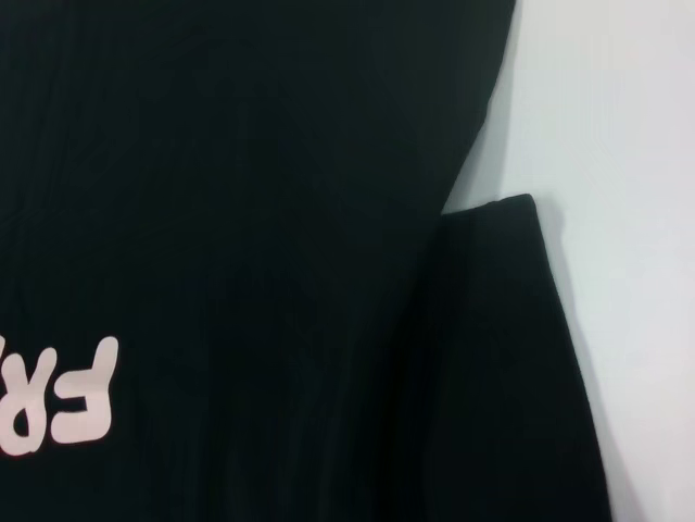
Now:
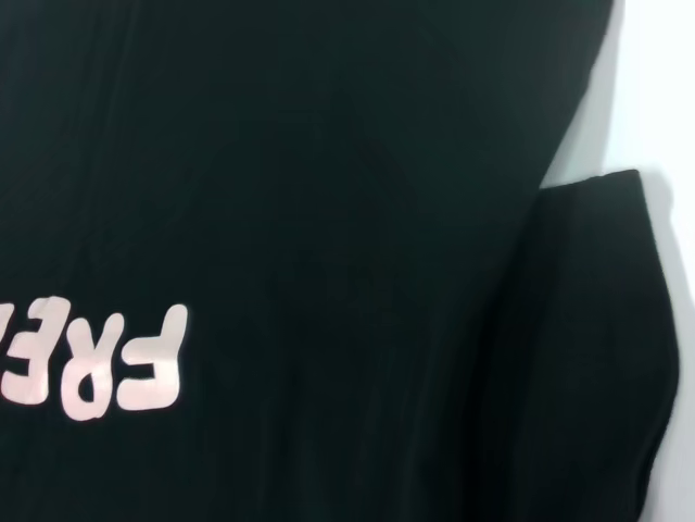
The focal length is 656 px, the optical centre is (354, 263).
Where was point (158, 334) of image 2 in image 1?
[89, 367]
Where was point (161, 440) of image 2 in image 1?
[93, 472]
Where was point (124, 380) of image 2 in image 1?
[57, 413]
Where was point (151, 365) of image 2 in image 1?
[83, 398]
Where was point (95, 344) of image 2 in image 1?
[28, 379]
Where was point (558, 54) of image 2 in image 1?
[460, 87]
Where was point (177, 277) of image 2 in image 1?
[108, 310]
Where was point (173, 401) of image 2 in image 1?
[105, 433]
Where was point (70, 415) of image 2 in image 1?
[6, 450]
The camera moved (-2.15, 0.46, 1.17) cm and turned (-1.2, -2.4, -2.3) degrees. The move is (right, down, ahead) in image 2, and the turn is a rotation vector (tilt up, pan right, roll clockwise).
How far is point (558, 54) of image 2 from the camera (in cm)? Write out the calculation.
In image 1: (460, 87)
Lens distortion: small
Corrected for the turn = (460, 87) rotated by (1.2, 2.4, 2.3) degrees = (496, 76)
Disparity in x = 496 - 558 = -62 px
Pixels from centre = 496 - 354 = 142 px
Depth = (focal length · move right - pixels from centre · move ahead) / disparity = (656 · (-2.15) - 142 · 1.17) / (-62) = (-1410.4 - 166.14) / (-62) = -1576.54 / (-62) = 25.4 cm
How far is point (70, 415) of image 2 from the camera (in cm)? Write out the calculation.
In image 1: (6, 450)
Lens distortion: small
Corrected for the turn = (6, 450) rotated by (1.2, 2.4, 2.3) degrees = (36, 418)
Disparity in x = 36 - 70 = -34 px
Pixels from centre = 36 - 354 = -318 px
Depth = (focal length · move right - pixels from centre · move ahead) / disparity = (656 · (-2.15) - (-318) · 1.17) / (-34) = (-1410.4 - (-372.06)) / (-34) = -1038.34 / (-34) = 30.5 cm
